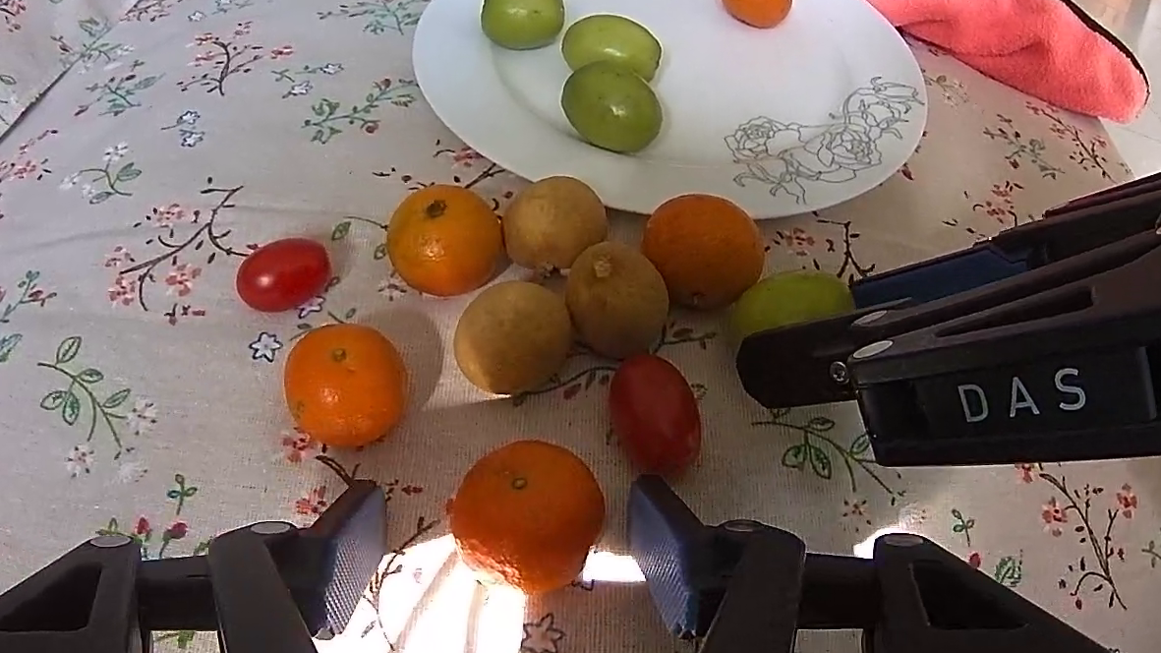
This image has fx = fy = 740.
If y coordinates were measured upward from the bottom edge of the photo, which of the cherry tomato near <278, 275> or the green fruit near <607, 102> would have the larger y? Answer in JSON.
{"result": "the green fruit"}
If I want to set a napkin beside the cherry tomato near <278, 275> on the side facing the green fruit near <607, 102>, which side of the cherry tomato near <278, 275> is that in the image, right or left? Answer in JSON.
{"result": "right"}
In a coordinate system for this image where y increases upward, would the cherry tomato near <278, 275> get a lower y value than the green fruit near <607, 102>? Answer in JSON.
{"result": "yes"}
Starting at the green fruit near <607, 102> in the picture, which direction, left or right, leads horizontally to the cherry tomato near <278, 275>? Answer in JSON.
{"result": "left"}
